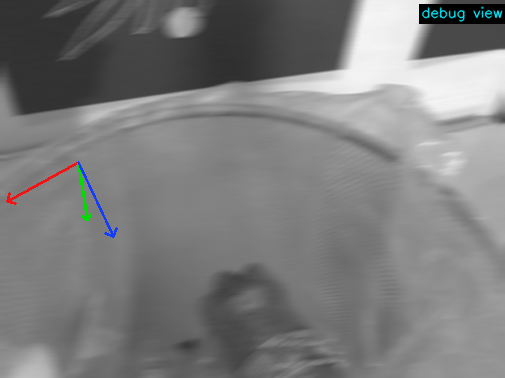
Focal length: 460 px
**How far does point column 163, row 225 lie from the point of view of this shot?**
It's about 329 millimeters away.

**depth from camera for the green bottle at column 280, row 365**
Estimated at 278 millimeters.

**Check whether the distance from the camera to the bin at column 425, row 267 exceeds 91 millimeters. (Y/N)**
Y

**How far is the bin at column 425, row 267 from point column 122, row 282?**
That's roughly 192 millimeters.

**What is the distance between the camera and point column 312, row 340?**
It's 295 millimeters away.

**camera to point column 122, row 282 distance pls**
Looks like 304 millimeters.

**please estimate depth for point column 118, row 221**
The depth is 287 millimeters.

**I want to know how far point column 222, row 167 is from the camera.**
Point column 222, row 167 sits about 313 millimeters away.

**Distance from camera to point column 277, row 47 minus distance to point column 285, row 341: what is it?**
284 millimeters behind.

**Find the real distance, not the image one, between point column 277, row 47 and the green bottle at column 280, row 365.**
~411 millimeters

